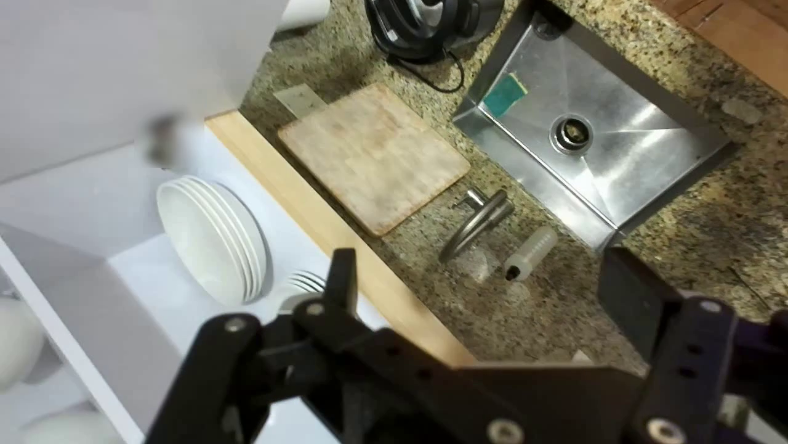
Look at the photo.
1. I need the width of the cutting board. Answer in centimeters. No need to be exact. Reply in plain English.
About 38 cm.
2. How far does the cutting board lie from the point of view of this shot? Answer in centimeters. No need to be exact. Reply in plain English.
Roughly 114 cm.
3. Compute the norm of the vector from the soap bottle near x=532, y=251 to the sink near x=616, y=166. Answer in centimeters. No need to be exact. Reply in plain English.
roughly 32 cm
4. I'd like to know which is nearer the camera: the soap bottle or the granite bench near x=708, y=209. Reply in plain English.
That's the granite bench.
